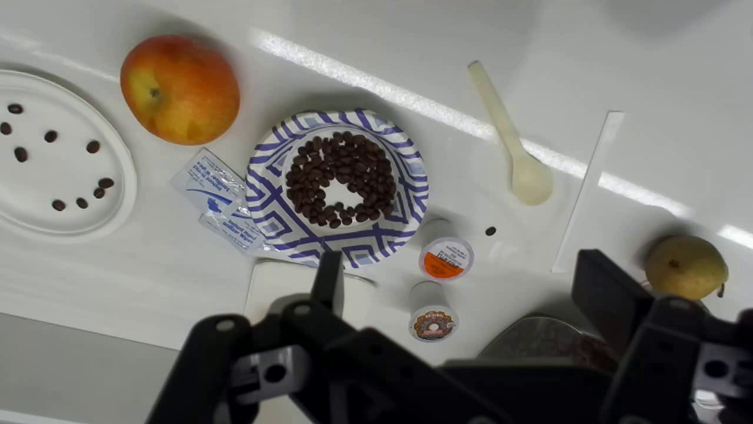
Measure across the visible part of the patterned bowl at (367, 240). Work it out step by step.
True span ≈ 14.8 cm
Edges: (246, 188), (428, 188)
Span in the image = 428 − 246 = 182 px
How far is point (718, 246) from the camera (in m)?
0.448
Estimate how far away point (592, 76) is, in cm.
35.2
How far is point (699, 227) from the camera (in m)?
0.435
